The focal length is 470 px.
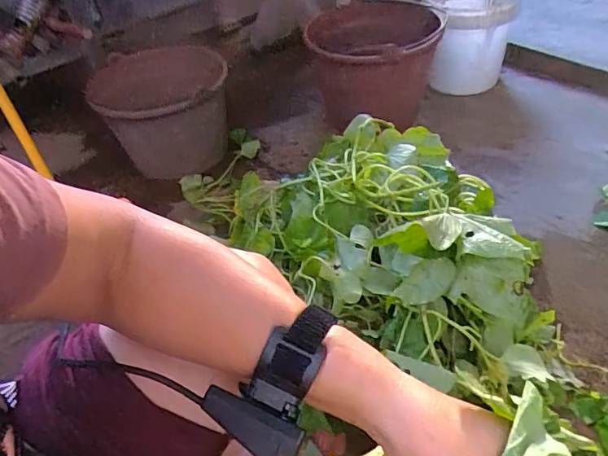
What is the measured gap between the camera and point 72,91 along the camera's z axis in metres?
1.23

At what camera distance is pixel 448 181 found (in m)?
0.69

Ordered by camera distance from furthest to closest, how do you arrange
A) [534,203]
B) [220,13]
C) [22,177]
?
[220,13] → [534,203] → [22,177]

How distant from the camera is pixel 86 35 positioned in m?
1.18

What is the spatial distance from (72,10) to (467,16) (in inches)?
38.62

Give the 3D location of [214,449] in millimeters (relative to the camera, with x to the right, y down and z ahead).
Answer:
(-72, 179, 380)

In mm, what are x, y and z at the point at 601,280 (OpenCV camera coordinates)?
(547, 97, 865)

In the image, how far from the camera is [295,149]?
1.24 metres

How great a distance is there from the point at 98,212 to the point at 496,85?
134.8 cm

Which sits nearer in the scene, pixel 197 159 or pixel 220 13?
pixel 197 159

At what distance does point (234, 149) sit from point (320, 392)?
97.3cm

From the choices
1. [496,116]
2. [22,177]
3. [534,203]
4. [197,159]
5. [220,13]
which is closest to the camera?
[22,177]

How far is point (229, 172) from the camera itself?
1.16 meters

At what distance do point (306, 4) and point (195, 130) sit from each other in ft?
2.10

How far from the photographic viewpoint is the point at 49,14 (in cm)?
116.1

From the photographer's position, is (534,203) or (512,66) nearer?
(534,203)

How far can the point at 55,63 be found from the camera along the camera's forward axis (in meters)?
1.21

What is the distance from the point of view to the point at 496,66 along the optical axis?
136.2 centimetres

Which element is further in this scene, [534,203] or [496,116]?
[496,116]

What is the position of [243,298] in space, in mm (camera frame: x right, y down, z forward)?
(-38, 44, 296)

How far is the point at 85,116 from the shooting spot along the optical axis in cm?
127.2

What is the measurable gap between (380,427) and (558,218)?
857mm

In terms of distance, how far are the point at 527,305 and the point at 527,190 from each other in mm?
421
